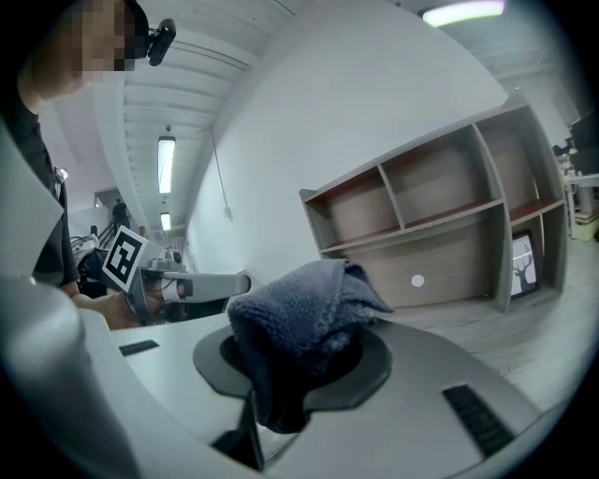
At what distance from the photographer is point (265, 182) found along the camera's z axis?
0.936 m

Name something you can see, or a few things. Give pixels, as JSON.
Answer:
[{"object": "cloth", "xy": [305, 323]}]

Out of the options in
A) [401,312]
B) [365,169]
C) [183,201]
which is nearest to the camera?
[365,169]

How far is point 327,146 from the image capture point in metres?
0.600

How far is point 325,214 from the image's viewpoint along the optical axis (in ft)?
2.173

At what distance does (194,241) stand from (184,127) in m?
2.629

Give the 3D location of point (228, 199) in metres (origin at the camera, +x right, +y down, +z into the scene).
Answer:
(-0.705, -0.373, 1.355)

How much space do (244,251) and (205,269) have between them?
214.7 centimetres

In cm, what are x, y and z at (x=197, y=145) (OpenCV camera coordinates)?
(-151.8, -137.2, 166.5)

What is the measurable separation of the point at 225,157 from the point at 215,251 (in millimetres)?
1310

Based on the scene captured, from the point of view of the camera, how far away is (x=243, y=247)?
51.43 inches

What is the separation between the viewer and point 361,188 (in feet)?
1.749

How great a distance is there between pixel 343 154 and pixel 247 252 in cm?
109.8

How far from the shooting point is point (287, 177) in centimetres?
79.7

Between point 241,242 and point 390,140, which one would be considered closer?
point 390,140

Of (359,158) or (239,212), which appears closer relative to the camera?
(359,158)

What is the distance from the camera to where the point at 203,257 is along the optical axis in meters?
2.614

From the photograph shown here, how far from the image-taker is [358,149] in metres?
0.511
